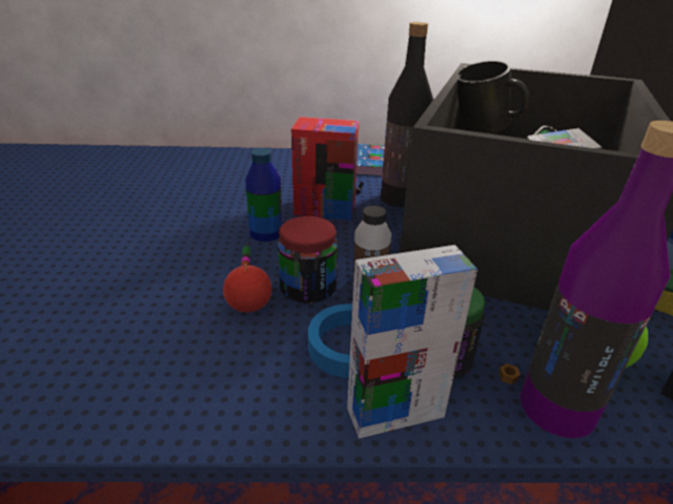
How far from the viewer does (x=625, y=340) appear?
1.322ft

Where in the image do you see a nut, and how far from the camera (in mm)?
(510,371), 541 mm

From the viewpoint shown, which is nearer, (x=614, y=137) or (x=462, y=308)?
(x=462, y=308)

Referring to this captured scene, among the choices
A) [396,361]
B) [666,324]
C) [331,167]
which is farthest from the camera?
[331,167]

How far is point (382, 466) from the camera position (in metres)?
0.446

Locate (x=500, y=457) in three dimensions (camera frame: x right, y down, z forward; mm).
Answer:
(155, 195, 455)

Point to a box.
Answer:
(324, 167)

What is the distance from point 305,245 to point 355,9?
657mm

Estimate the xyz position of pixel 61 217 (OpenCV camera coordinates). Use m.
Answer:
(-0.467, -0.058, 0.817)

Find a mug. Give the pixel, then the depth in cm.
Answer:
(488, 97), 76.8 cm

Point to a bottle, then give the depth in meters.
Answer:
[604,299], 0.387 meters

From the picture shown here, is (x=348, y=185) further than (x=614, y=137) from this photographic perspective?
No

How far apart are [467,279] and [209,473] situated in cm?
29.5

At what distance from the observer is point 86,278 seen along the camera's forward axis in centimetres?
67.5

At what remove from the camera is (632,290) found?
14.73 inches

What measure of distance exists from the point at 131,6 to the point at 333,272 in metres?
0.775

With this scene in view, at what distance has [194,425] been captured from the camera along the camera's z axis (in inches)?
18.75

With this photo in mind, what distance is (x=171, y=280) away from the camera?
675mm

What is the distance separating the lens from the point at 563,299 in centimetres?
42.1

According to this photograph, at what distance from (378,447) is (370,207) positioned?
11.99 inches

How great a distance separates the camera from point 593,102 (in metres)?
0.836
